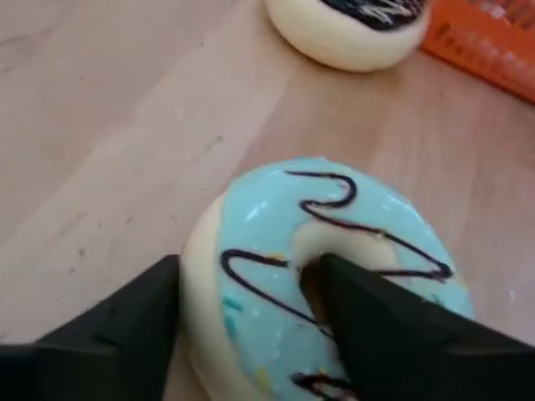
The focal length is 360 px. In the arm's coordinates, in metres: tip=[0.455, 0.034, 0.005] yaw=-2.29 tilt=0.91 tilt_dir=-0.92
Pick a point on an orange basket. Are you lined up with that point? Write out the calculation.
Orange basket: at (501, 38)
Going straight down, the gripper lands at: (249, 266)
Offset right in the picture ≈ 0.131 m
Offset up in the picture ≈ 0.122 m
Picture right, in the arm's axes = (cos(yaw), sin(yaw)) = (cos(-2.29), sin(-2.29)) = (-0.659, -0.752)
Picture up, in the arm's axes = (-sin(yaw), cos(yaw)) = (0.752, -0.659)
Move = offset right * picture right + offset up * picture up = 0.131 * (-0.659, -0.752) + 0.122 * (0.752, -0.659) = (0.005, -0.179) m
Goal = tip + move = (0.455, 0.034) + (0.005, -0.179) = (0.460, -0.145) m
Length of the move = sqrt(0.005^2 + (-0.179)^2) = 0.179 m
Lined up (within 0.02 m)? 0.179 >= 0.02, so no
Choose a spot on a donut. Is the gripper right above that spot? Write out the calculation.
Donut: at (358, 35)
Going straight down, the gripper lands at: (249, 266)
Offset right in the picture ≈ 0.053 m
Offset up in the picture ≈ 0.109 m
Picture right, in the arm's axes = (cos(yaw), sin(yaw)) = (cos(-2.29), sin(-2.29)) = (-0.659, -0.752)
Picture up, in the arm's axes = (-sin(yaw), cos(yaw)) = (0.752, -0.659)
Move = offset right * picture right + offset up * picture up = 0.053 * (-0.659, -0.752) + 0.109 * (0.752, -0.659) = (0.047, -0.112) m
Goal = tip + move = (0.455, 0.034) + (0.047, -0.112) = (0.502, -0.078) m
Length of the move = sqrt(0.047^2 + (-0.112)^2) = 0.121 m
Lined up (within 0.02 m)? 0.121 >= 0.02, so no
